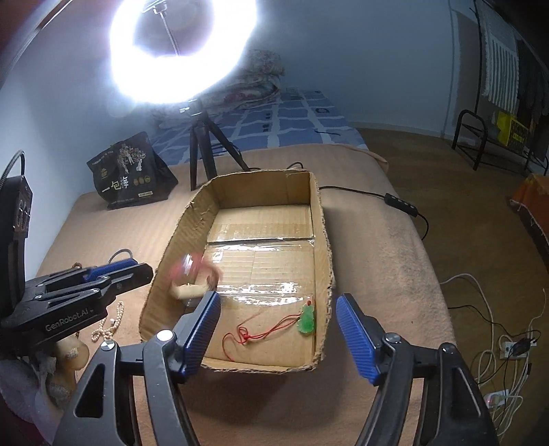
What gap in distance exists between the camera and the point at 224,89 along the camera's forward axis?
0.85 meters

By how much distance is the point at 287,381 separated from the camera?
0.17m

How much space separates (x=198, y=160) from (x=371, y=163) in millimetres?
445

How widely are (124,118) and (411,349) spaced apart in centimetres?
123.6

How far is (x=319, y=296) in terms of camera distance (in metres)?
0.20

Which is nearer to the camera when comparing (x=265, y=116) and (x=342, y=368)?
(x=342, y=368)

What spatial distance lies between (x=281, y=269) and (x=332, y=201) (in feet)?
0.51

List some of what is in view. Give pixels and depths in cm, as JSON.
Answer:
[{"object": "jade pendant", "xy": [306, 319], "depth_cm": 20.3}, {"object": "cardboard box", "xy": [320, 226], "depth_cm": 23.0}]

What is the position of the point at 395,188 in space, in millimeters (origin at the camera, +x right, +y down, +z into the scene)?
(592, -250, 906)

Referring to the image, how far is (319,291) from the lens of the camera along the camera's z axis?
8.15 inches

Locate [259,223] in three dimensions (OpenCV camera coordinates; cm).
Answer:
(-2.5, -2.3, 31.7)

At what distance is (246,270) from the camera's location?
265 millimetres

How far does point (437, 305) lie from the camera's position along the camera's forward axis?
199 millimetres

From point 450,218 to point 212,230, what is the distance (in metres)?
0.99

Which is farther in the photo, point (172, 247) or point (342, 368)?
point (172, 247)

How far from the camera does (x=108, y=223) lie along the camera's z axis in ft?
1.33

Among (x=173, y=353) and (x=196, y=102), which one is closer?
(x=173, y=353)

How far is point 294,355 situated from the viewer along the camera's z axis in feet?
0.61
